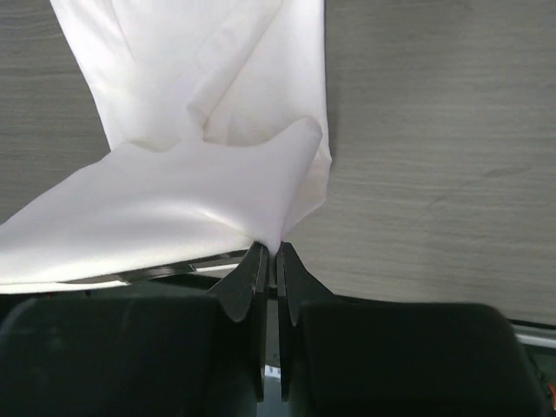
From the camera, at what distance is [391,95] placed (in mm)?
279

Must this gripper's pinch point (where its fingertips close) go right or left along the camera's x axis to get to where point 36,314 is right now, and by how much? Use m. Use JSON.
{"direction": "left", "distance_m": 0.022}

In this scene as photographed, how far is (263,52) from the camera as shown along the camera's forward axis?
0.288 metres

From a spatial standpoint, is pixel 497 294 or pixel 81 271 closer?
pixel 81 271

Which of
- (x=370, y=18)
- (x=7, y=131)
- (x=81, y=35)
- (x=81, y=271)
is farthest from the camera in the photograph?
(x=7, y=131)

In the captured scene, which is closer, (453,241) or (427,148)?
(427,148)

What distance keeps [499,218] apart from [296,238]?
0.188m

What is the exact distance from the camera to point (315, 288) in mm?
92

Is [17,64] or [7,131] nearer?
[17,64]

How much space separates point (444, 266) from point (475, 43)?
7.70 inches

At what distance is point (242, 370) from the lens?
66 millimetres

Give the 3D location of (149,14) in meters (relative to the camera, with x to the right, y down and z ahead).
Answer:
(-0.115, -0.172, 0.298)

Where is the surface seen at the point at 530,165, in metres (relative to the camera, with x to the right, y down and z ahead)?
(0.205, -0.035, 0.275)

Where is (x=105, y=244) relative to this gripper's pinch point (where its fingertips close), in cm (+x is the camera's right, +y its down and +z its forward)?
(-8.0, -0.1, 1.2)

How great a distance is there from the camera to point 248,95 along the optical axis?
308 millimetres

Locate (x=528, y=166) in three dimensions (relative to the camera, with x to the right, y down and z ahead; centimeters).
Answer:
(20.4, -3.4, 27.5)

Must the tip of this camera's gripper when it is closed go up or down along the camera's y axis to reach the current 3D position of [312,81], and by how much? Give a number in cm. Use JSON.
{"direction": "up", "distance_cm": 12.5}

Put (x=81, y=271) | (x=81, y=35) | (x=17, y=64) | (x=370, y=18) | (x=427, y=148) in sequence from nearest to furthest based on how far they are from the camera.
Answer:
(x=81, y=271), (x=370, y=18), (x=427, y=148), (x=81, y=35), (x=17, y=64)

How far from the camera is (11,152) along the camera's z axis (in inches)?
15.98

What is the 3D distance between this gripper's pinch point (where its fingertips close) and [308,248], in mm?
213

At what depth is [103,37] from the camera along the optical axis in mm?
315

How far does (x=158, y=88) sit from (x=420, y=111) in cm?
23.7

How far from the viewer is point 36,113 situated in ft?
1.227

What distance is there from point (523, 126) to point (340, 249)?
18.7cm

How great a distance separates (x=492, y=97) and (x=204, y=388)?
302 millimetres

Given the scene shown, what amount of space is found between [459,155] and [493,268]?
0.117 meters

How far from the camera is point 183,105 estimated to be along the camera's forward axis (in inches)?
12.47
